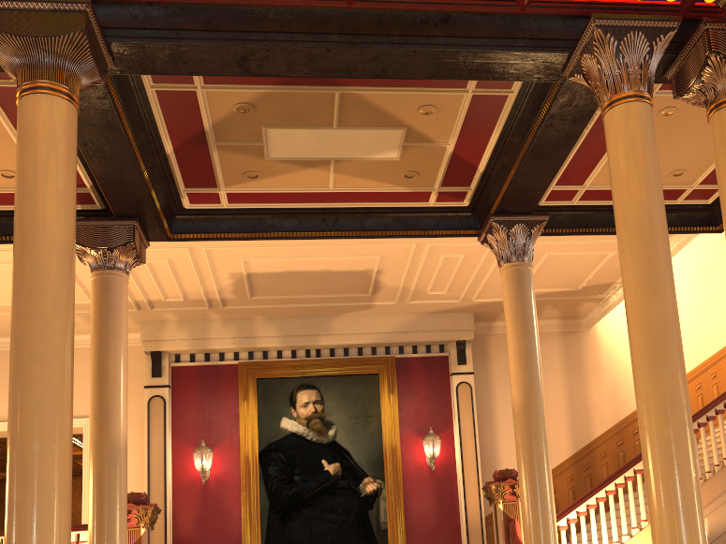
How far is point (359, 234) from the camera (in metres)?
9.35

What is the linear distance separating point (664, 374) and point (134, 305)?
28.9 feet

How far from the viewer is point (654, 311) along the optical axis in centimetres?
534

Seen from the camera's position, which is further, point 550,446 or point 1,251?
point 550,446

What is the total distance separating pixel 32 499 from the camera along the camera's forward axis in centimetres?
465

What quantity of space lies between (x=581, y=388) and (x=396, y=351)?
10.8 feet

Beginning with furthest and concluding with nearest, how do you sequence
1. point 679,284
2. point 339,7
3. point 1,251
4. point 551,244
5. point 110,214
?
point 679,284 > point 551,244 > point 1,251 > point 110,214 > point 339,7

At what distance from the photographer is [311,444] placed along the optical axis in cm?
1288

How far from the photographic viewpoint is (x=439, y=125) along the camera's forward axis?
781cm

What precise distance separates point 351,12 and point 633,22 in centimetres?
198

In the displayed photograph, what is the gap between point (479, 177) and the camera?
28.6 ft

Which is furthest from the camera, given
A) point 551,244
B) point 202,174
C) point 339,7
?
point 551,244

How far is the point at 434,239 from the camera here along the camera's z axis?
34.6 feet

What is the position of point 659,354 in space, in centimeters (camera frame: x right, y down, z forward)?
(196, 53, 524)

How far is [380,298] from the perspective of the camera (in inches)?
495

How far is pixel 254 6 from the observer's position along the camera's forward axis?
613 centimetres

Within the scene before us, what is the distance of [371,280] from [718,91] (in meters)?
6.43

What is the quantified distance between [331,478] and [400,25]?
8.20 m

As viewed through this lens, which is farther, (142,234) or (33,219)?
(142,234)

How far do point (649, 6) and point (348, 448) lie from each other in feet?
27.7

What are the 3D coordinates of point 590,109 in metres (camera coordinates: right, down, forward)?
(1.90, -1.36, 7.05)

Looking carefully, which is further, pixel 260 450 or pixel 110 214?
pixel 260 450

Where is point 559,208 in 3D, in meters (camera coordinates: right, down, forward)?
(2.26, -0.73, 9.50)
